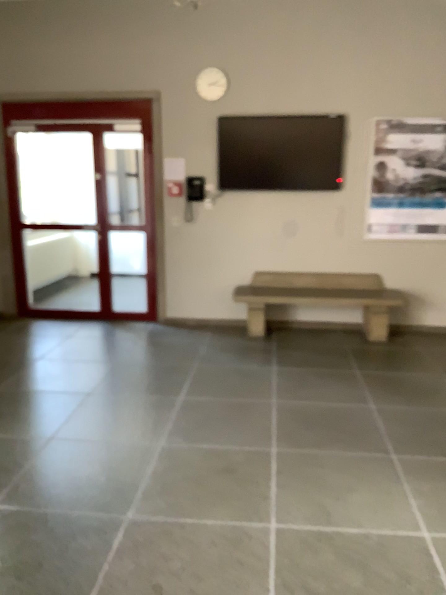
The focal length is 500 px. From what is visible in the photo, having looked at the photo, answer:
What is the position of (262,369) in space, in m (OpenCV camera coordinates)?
(0.34, 0.66, 4.22)

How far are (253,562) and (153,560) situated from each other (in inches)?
16.4

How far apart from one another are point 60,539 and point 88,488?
0.37m

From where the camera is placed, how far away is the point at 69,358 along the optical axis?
14.6 ft

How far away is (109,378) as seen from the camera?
13.1 feet

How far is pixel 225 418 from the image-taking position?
333 cm

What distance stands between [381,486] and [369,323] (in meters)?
2.50

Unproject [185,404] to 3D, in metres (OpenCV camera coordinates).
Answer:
(-0.26, 0.80, 3.54)

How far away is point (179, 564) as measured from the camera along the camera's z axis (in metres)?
2.06

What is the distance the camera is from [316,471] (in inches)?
107

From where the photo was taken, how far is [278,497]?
250cm

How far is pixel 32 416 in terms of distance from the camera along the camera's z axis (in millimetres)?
3346

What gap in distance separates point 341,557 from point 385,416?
1.42 m

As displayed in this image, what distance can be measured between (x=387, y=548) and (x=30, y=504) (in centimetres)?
168

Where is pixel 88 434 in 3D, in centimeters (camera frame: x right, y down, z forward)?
(-83, 89, 311)

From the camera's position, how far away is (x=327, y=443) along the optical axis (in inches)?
118

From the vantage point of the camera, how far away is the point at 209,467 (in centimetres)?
277
